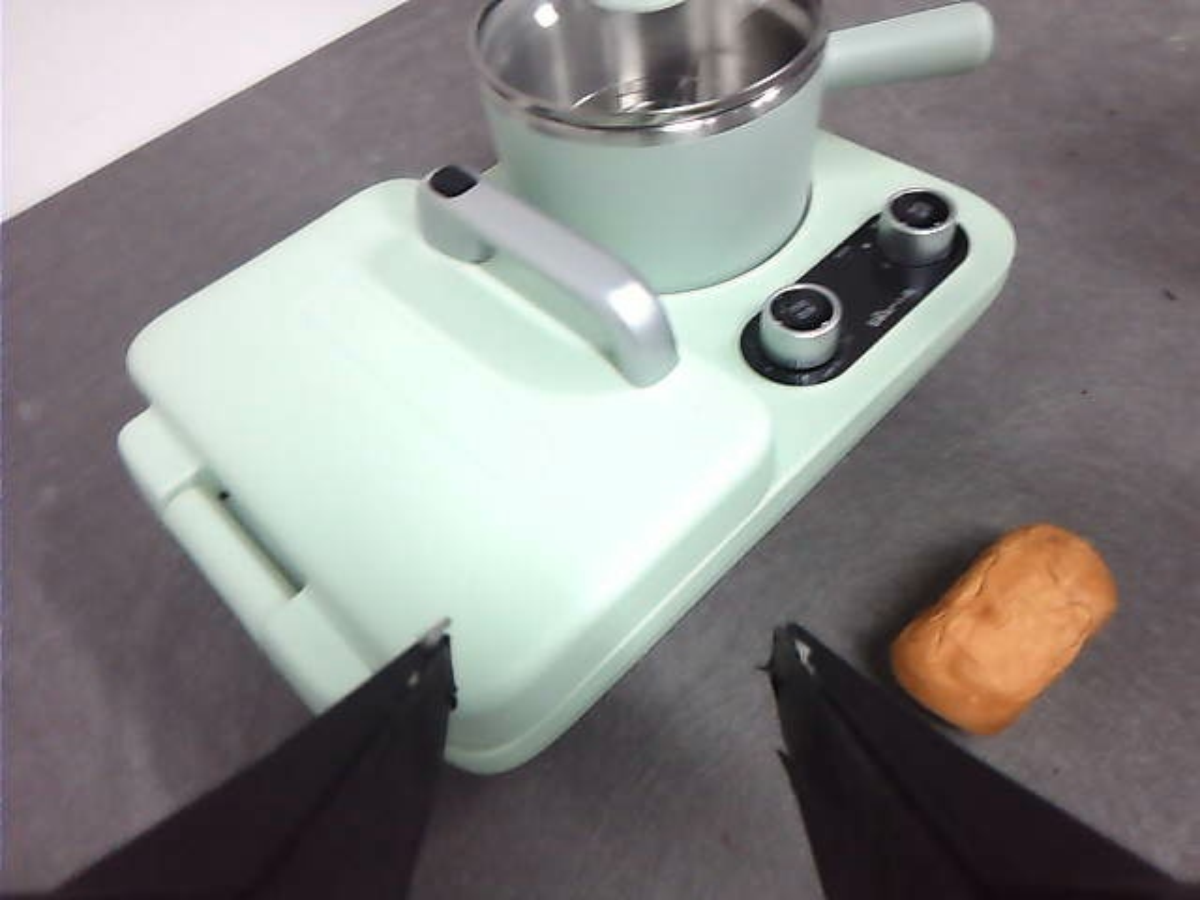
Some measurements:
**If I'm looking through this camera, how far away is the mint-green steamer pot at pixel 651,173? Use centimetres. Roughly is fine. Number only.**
35

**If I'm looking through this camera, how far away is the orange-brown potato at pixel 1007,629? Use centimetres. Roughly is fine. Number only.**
31

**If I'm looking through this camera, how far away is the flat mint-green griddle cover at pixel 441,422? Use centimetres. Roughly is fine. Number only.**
33

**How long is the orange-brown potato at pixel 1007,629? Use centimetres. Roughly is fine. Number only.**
9

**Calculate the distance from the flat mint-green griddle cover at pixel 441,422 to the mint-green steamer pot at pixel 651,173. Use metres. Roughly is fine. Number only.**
0.13

